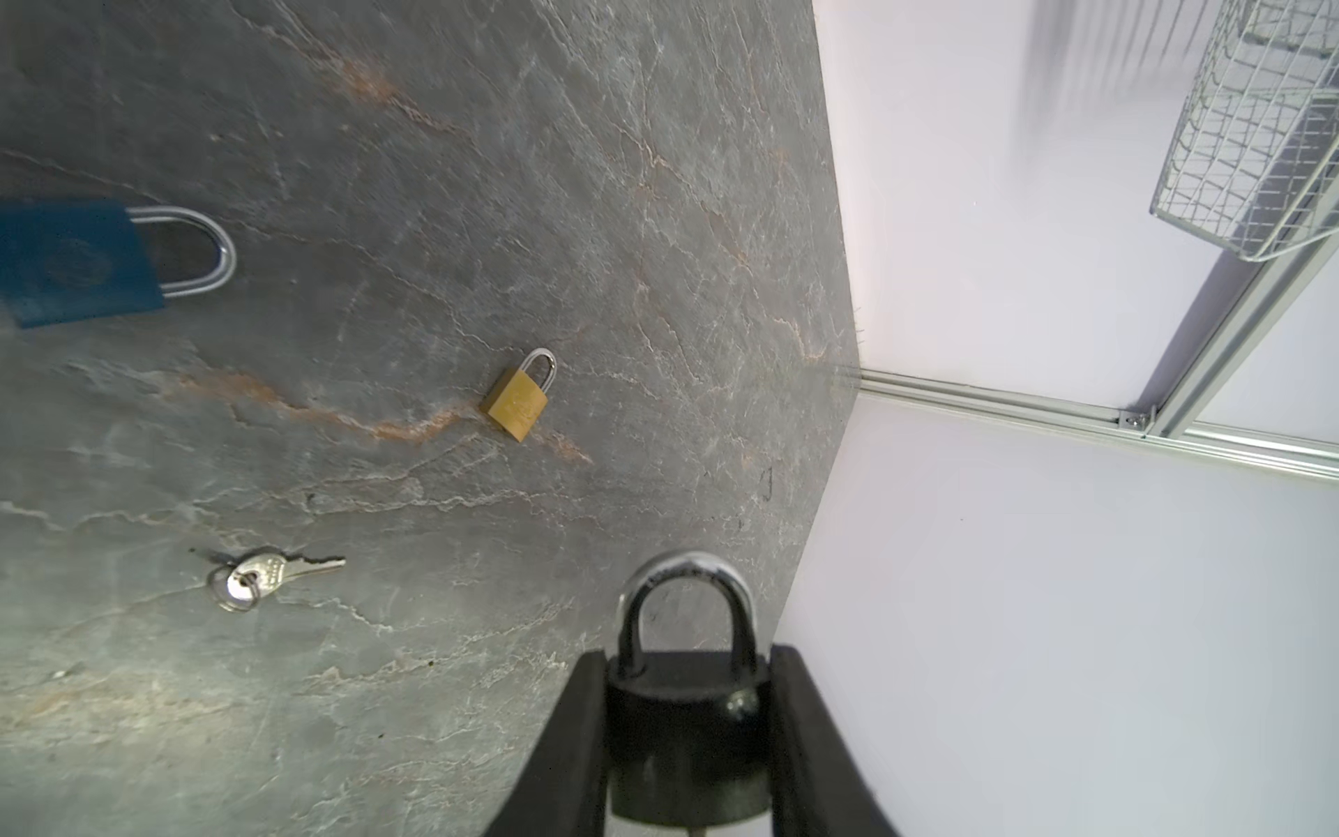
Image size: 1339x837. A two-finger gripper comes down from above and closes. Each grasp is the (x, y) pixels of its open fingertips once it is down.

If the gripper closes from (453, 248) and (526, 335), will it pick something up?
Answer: No

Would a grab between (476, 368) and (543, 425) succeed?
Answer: Yes

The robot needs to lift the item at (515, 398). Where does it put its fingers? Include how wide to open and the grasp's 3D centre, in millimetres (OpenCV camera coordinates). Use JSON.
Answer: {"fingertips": [[489, 353], [548, 416]], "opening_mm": 46, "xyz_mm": [-75, -11, 225]}

